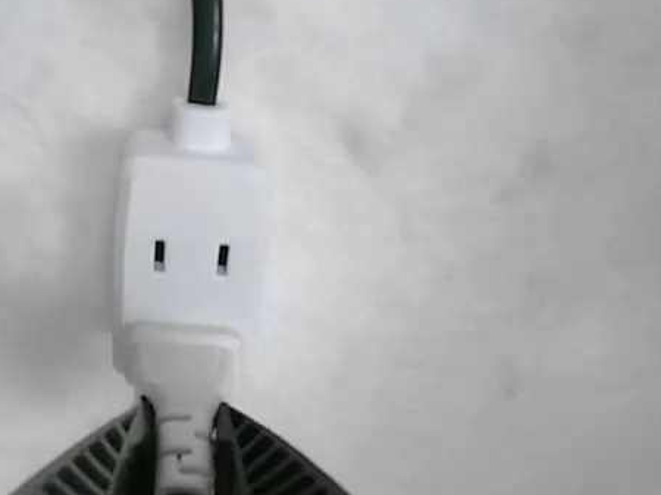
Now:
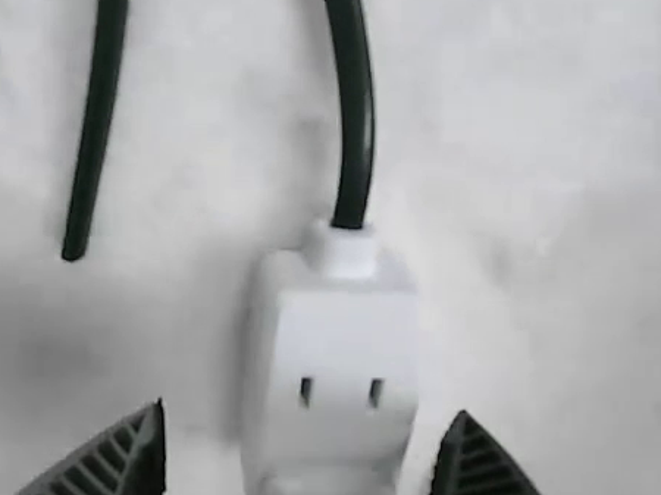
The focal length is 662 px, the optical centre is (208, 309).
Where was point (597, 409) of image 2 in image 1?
[486, 285]
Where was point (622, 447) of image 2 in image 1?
[518, 324]
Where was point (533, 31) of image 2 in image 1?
out of view
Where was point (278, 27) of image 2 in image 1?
out of view
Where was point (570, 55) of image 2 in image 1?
out of view
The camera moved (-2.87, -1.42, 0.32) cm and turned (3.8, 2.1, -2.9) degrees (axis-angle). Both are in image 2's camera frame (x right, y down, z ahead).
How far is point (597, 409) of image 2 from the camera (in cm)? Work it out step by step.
In image 1: (486, 285)
Lens distortion: small
With the camera's turn undone = (486, 285) rotated by (-3.8, -2.1, 2.9) degrees = (458, 342)
Parallax in x = 458 - 597 = -139 px
Pixels from centre = 458 - 208 = 250 px
Depth = (focal length × move right - pixels from centre × move ahead) / parallax = (662 × (-2.87) - 250 × 0.32) / (-139) = (-1899.94 - 80) / (-139) = -1979.94 / (-139) = 14.2 cm
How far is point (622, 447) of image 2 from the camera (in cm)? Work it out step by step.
In image 1: (518, 324)
Lens distortion: small
With the camera's turn undone = (518, 324) rotated by (-3.8, -2.1, 2.9) degrees = (488, 382)
Parallax in x = 488 - 622 = -134 px
Pixels from centre = 488 - 208 = 280 px
Depth = (focal length × move right - pixels from centre × move ahead) / parallax = (662 × (-2.87) - 280 × 0.32) / (-134) = (-1899.94 - 89.6) / (-134) = -1989.54 / (-134) = 14.8 cm
